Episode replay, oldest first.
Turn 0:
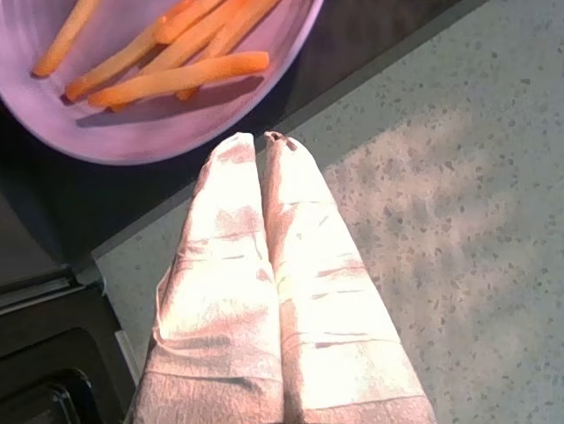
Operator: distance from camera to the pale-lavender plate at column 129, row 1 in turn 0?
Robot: 10.4 in
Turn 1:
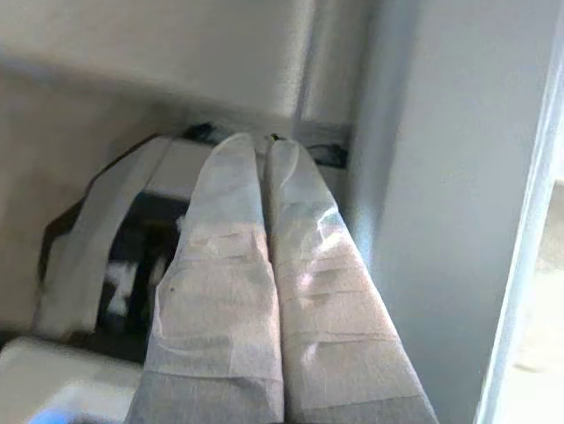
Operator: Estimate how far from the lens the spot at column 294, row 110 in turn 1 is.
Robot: 14.4 in
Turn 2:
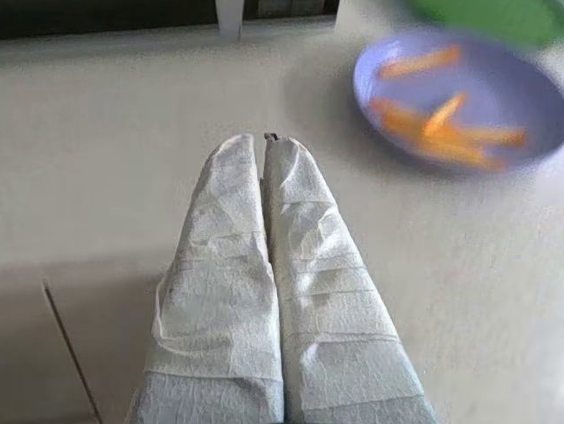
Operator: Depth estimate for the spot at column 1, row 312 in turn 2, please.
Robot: 17.5 in
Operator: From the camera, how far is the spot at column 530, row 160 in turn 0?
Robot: 11.0 in
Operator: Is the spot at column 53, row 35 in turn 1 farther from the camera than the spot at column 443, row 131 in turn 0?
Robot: yes
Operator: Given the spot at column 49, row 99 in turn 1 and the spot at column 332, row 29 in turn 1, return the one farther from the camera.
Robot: the spot at column 49, row 99 in turn 1
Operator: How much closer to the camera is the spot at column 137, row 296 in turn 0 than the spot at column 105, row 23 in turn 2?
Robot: 6.7 in
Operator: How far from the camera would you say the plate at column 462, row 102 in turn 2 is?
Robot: 22.1 in
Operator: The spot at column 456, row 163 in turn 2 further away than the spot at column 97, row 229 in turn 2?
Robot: yes
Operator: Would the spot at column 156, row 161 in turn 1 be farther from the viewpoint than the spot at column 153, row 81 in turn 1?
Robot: yes
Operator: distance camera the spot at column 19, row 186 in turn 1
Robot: 42.0 in
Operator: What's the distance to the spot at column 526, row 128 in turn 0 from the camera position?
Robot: 10.9 in
